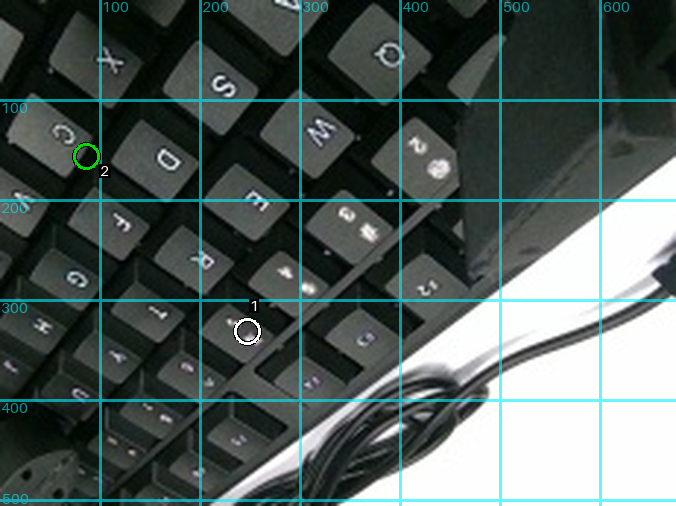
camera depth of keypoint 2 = 0.125 m
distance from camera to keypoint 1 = 0.145 m
